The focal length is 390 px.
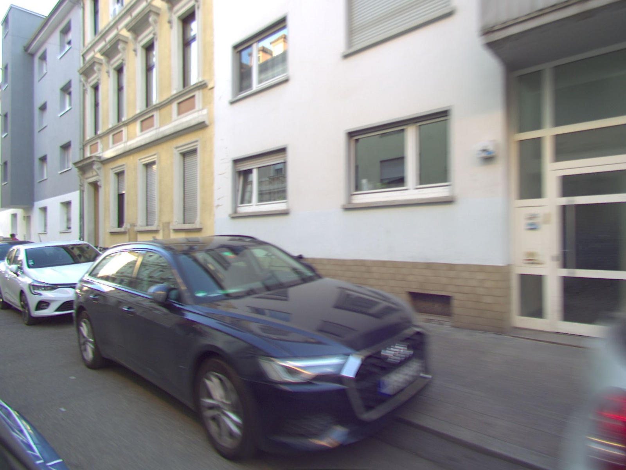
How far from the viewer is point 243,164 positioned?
9.41 m

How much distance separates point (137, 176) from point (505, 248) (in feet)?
39.2

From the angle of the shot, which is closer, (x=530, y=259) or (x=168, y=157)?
(x=530, y=259)

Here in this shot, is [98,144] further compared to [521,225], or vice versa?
[98,144]

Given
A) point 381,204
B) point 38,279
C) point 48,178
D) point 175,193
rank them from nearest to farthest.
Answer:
point 381,204 → point 38,279 → point 175,193 → point 48,178

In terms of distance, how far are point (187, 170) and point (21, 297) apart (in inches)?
203

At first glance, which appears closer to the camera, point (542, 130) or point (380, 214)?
point (542, 130)

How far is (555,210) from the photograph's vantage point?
493cm

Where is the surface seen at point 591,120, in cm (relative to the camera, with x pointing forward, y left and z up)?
(477, -353, 141)

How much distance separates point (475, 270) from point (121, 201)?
13578 millimetres

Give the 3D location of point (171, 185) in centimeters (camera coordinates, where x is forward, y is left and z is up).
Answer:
(1166, 414, 140)

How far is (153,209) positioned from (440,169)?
907 centimetres

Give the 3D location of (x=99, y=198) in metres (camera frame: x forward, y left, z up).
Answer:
(17.06, 9.02, 1.51)

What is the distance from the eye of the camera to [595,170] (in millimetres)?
4630

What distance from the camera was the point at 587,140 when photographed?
4767 mm

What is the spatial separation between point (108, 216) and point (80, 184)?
3.26 meters

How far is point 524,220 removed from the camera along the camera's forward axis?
5.23m

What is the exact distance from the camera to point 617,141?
4587 millimetres

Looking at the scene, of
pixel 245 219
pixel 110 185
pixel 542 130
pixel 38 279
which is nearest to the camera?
pixel 542 130

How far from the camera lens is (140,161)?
520 inches

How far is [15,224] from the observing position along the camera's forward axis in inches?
1069

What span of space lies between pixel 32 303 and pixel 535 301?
8116 millimetres

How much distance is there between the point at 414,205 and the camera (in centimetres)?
604
